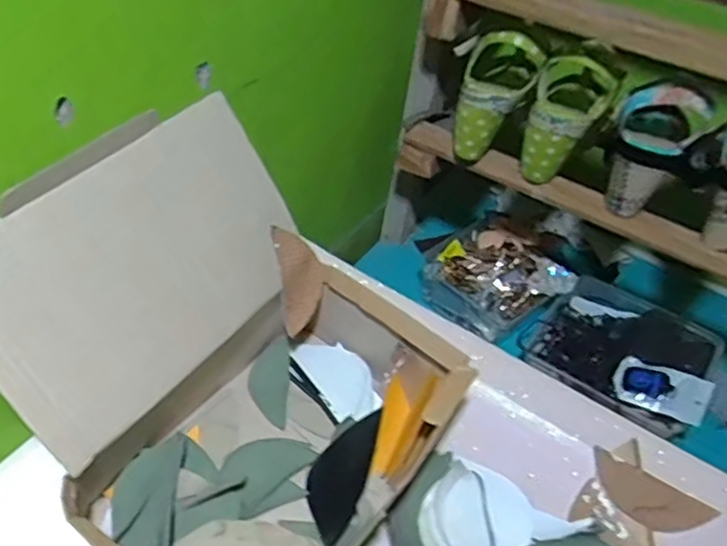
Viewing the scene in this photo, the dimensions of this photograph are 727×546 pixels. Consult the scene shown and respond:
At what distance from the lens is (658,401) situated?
2.611ft

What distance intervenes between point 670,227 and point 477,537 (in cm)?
39.0

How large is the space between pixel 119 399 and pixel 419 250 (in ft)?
2.090

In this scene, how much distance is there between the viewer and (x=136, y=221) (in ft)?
1.776

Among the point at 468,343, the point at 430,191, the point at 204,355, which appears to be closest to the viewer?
the point at 204,355

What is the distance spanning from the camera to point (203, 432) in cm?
61.0

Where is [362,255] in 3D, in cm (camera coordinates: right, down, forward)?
(-0.6, -2.7, 106.1)

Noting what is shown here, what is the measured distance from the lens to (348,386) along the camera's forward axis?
2.194 ft

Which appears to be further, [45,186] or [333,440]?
[333,440]

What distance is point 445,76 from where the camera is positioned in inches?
34.72

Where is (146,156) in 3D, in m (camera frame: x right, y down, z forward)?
(-0.189, -0.101, 0.544)

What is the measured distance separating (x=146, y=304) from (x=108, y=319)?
1.57 inches

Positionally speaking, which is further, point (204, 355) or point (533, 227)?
point (533, 227)

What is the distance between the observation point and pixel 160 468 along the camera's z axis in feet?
1.842

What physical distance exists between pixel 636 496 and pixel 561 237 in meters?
0.533

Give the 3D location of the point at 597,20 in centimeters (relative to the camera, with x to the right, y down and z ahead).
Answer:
(21.1, -23.2, 64.5)

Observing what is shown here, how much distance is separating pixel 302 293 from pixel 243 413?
0.453ft

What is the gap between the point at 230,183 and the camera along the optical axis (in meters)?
0.597

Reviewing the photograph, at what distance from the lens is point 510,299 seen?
0.906 meters

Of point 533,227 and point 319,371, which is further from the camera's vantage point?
point 533,227

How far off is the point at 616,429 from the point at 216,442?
398 millimetres

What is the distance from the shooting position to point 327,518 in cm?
57.2

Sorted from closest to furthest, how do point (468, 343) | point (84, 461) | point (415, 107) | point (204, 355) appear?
point (84, 461)
point (204, 355)
point (468, 343)
point (415, 107)
